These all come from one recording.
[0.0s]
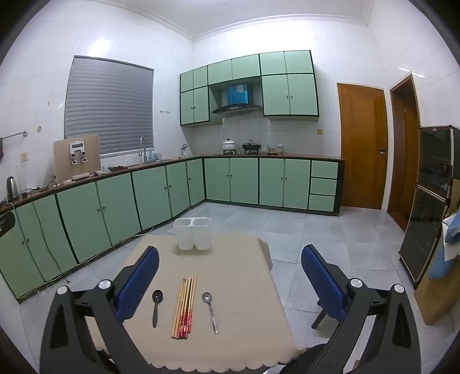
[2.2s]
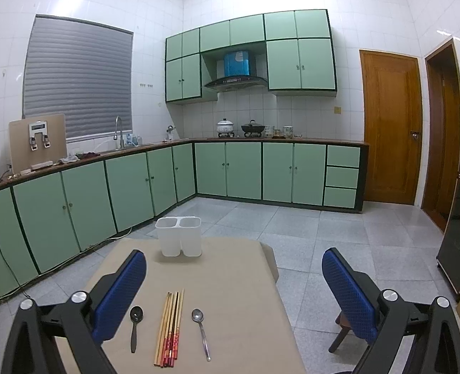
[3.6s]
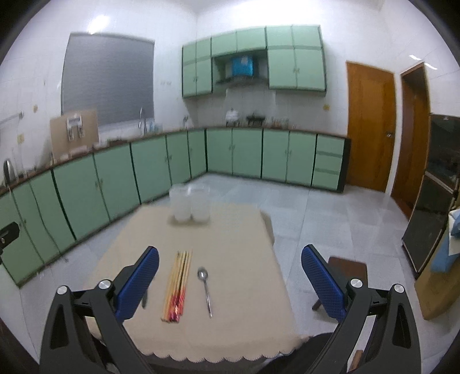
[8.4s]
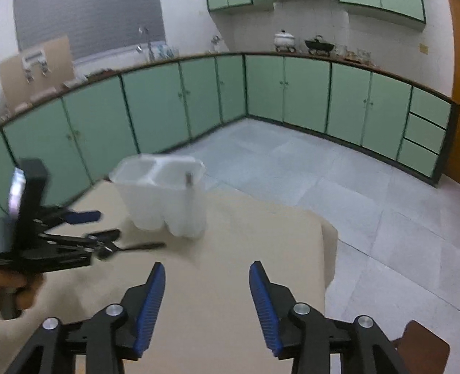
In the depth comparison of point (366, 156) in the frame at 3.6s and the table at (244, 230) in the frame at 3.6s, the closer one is the table at (244, 230) in the frame at 3.6s.
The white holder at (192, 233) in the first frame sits 0.70 m from the camera.
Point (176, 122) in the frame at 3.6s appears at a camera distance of 2.75 m.
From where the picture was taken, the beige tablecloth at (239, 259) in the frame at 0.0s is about 0.65 m away.
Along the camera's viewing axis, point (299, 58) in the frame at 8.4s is 1.75 m out.
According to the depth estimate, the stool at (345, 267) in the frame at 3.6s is 0.72 m from the camera.
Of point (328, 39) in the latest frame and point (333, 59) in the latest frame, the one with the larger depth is point (328, 39) in the latest frame.
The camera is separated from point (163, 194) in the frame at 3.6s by 2.16 m.
